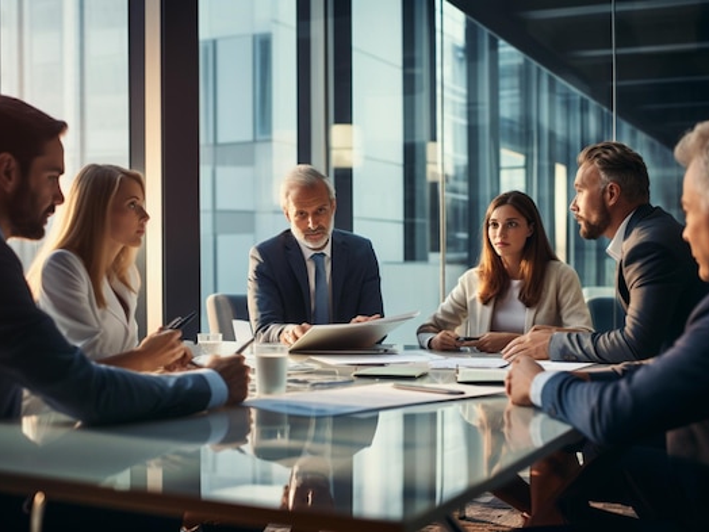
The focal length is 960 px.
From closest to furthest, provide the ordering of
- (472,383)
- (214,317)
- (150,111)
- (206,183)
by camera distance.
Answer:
1. (472,383)
2. (214,317)
3. (150,111)
4. (206,183)

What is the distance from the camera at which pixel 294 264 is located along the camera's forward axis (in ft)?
12.7

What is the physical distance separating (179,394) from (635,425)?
810mm

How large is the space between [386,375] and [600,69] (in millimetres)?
3681

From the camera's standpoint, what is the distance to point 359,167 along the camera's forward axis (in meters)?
6.27

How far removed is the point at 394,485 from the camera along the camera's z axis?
1281 mm

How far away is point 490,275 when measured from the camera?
3816 mm

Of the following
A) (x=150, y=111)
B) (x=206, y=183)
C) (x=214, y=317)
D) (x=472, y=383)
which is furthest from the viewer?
(x=206, y=183)

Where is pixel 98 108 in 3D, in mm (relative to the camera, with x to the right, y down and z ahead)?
(-1292, -791, 4870)

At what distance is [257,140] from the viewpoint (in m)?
5.98

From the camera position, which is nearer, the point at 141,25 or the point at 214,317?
the point at 214,317

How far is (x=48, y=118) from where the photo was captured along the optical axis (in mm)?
1864

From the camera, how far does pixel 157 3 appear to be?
4.69m

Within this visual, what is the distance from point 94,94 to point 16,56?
399 millimetres

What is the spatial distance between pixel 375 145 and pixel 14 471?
16.5ft

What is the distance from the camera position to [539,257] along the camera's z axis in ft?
12.5

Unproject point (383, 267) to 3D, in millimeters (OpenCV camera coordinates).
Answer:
(190, 9, 6255)

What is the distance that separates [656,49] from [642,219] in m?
2.92

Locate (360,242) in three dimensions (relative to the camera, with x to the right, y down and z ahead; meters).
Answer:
(0.03, -0.10, 4.07)

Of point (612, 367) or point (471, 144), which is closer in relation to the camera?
point (612, 367)

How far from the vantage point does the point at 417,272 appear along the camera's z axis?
6.14 m

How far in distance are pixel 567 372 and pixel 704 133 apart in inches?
20.4

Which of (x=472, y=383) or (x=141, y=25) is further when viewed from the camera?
(x=141, y=25)
